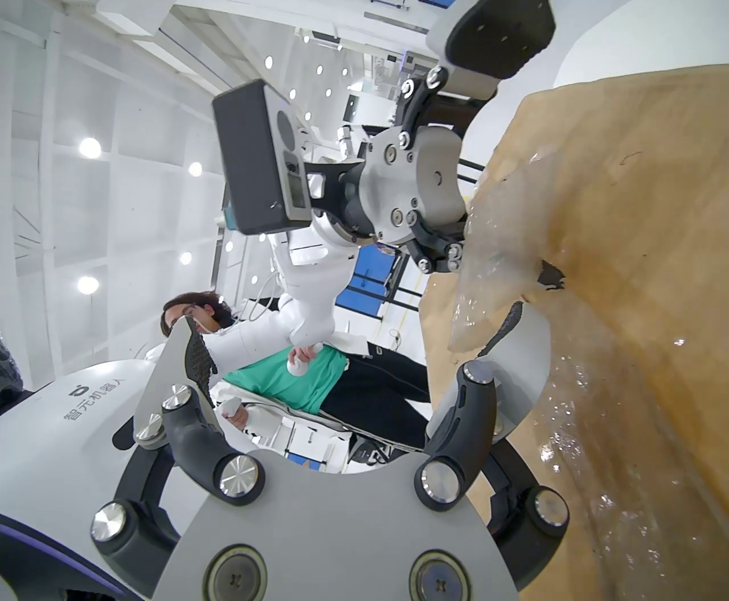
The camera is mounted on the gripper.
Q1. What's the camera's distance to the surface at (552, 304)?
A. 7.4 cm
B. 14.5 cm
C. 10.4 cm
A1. B

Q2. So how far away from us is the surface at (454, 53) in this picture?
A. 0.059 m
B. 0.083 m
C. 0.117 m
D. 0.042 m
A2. C

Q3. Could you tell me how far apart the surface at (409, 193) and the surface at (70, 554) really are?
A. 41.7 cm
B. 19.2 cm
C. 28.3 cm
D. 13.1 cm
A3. A

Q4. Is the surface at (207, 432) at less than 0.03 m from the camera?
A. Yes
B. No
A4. B

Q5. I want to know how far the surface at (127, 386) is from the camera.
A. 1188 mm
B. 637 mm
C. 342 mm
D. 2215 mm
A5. C

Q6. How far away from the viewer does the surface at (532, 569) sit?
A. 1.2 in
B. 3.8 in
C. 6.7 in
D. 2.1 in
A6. D

